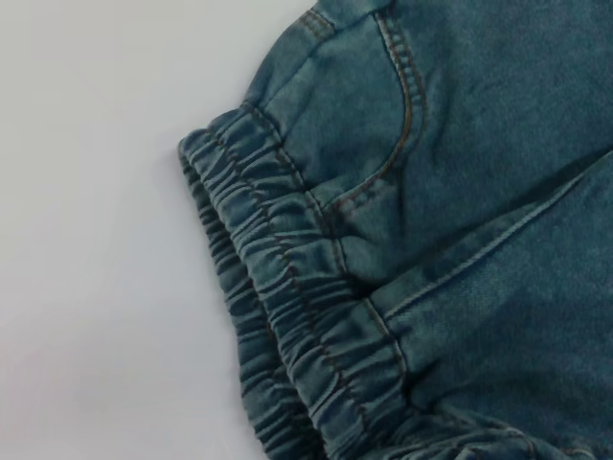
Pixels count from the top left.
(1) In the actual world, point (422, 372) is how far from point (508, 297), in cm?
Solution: 4 cm
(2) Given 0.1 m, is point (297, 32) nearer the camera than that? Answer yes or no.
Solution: No
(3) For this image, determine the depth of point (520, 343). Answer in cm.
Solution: 23 cm
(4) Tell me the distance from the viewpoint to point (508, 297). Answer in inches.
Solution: 9 in
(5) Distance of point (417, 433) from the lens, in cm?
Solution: 22 cm
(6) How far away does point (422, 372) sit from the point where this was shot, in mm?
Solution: 229 mm
